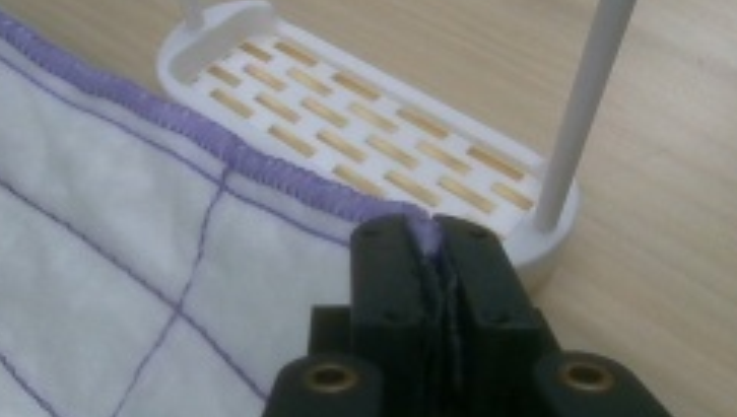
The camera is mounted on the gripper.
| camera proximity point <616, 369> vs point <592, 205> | Point <616, 369>. |
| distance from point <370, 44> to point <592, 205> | 12 centimeters. |
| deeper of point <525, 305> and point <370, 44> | Point <370, 44>. |
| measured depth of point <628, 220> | 23 centimeters. |
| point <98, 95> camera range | 17 centimeters. |
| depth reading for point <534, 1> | 31 centimeters. |
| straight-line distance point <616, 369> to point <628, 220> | 17 centimeters. |
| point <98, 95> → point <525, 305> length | 14 centimeters. |
